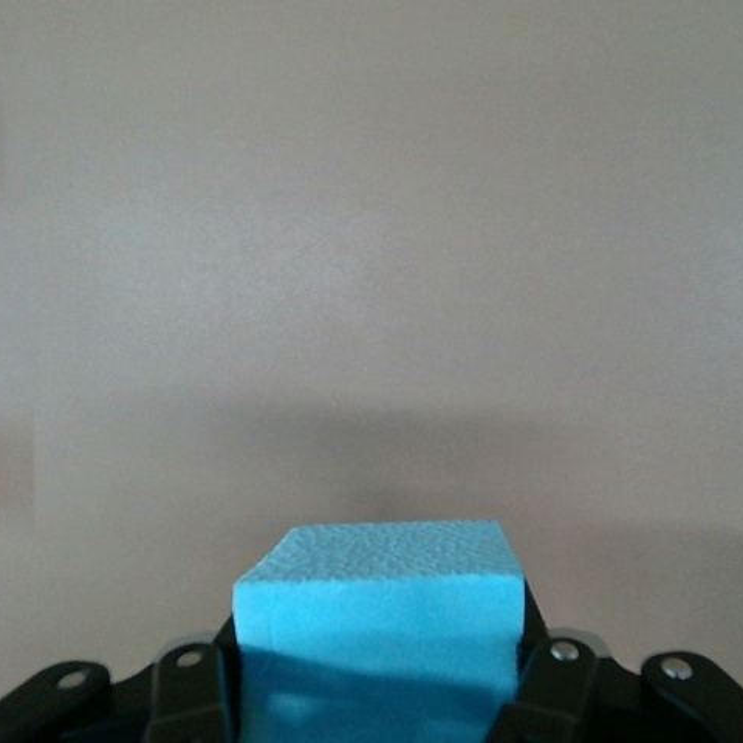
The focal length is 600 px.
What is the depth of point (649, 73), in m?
0.28
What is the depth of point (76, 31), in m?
0.39
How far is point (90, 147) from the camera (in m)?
0.39
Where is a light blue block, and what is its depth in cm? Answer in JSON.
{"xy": [378, 630], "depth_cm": 11.4}
